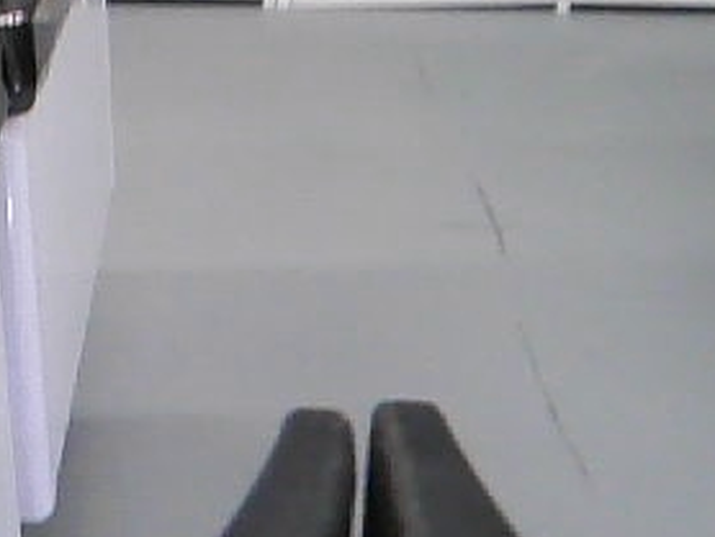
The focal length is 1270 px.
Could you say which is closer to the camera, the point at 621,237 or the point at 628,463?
the point at 628,463

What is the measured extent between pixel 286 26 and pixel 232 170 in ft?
3.39

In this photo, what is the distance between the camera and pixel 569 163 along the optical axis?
287.2 centimetres

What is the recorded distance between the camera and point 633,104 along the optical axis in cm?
324.4

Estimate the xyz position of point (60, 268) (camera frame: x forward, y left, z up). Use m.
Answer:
(1.280, 0.298, 0.001)

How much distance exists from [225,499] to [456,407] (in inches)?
16.27

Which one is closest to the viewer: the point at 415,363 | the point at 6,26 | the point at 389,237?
the point at 6,26

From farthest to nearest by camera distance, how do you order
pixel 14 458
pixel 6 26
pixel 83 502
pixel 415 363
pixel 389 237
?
pixel 389 237 > pixel 415 363 > pixel 83 502 > pixel 14 458 > pixel 6 26

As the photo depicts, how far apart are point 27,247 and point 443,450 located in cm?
100.1

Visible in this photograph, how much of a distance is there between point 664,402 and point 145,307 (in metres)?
0.89

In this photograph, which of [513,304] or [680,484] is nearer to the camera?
[680,484]

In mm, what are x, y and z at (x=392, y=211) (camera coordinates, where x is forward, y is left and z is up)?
(2605, -71, 117)

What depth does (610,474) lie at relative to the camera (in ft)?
6.09

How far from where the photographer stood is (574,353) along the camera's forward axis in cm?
214.5

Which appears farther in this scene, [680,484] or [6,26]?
[680,484]

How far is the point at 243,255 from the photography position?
240.3cm

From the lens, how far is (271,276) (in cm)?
233.4

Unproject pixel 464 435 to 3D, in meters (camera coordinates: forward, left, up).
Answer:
(1.918, -0.159, -0.249)

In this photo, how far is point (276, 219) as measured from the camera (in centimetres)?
254.6

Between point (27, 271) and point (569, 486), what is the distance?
3.275 ft

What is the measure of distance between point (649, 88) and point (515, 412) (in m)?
1.63

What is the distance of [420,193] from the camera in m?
2.69

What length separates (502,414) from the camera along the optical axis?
197.1cm
